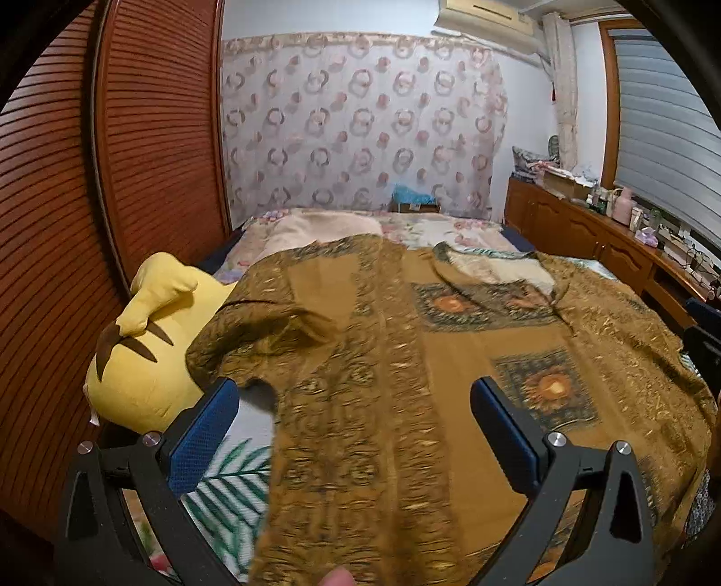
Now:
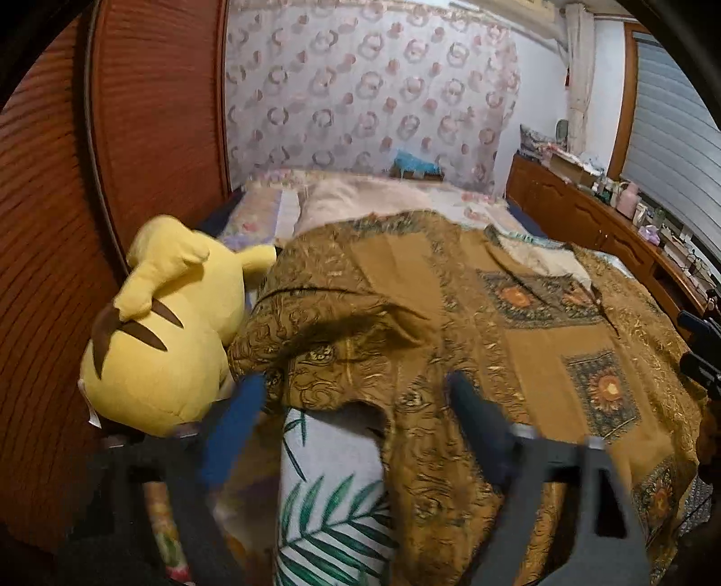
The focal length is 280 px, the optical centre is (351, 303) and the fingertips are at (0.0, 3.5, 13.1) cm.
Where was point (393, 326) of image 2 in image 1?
[301, 327]
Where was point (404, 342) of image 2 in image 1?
[312, 341]
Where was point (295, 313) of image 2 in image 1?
[229, 318]
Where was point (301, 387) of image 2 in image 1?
[227, 372]
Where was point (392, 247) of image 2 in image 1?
[321, 267]
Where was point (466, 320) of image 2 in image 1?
[374, 323]
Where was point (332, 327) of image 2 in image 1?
[253, 327]
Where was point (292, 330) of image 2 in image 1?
[224, 330]
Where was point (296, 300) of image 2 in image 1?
[234, 310]
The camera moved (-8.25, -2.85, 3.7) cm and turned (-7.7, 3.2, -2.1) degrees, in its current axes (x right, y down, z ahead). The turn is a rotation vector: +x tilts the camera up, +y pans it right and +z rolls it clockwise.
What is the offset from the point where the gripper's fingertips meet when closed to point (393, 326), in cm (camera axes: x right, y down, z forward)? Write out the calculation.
Match in image 1: (301, 327)
Lens distortion: small
Without the rotation = (301, 327) rotated by (7.7, -3.2, 2.1) degrees = (285, 287)
Disparity in x = 285 - 393 = -108 px
Pixels from centre = 285 - 351 = -66 px
Depth = (focal length × move right - pixels from centre × move ahead) / disparity = (280 × (-8.25) - (-66) × 3.7) / (-108) = (-2310 - (-244.2)) / (-108) = -2065.8 / (-108) = 19.1 cm
Right of the camera = (x - centre x) × depth / focal length = (393 - 351) × 19.1 / 280 = 2.9 cm
Down from the camera = (y - centre y) × depth / focal length = (326 - 303) × 19.1 / 280 = 1.6 cm
Offset = (right, down, depth) - fingertips = (2.9, 1.6, 19.1) - (0.0, 3.5, 13.1) = (2.9, -1.9, 6.0) cm
Would closing now pinch that exact spot? no
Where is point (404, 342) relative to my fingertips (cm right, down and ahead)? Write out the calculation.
Match in image 1: (312, 341)
Lens distortion: small
Without the rotation = (312, 341) rotated by (7.7, -3.2, 2.1) degrees = (296, 302)
Disparity in x = 296 - 404 = -108 px
Pixels from centre = 296 - 351 = -55 px
Depth = (focal length × move right - pixels from centre × move ahead) / disparity = (280 × (-8.25) - (-55) × 3.7) / (-108) = (-2310 - (-203.5)) / (-108) = -2106.5 / (-108) = 19.5 cm
Right of the camera = (x - centre x) × depth / focal length = (404 - 351) × 19.5 / 280 = 3.7 cm
Down from the camera = (y - centre y) × depth / focal length = (342 - 303) × 19.5 / 280 = 2.7 cm
Offset = (right, down, depth) - fingertips = (3.7, 2.7, 19.5) - (0.0, 3.5, 13.1) = (3.7, -0.8, 6.4) cm
Would closing now pinch that exact spot? no
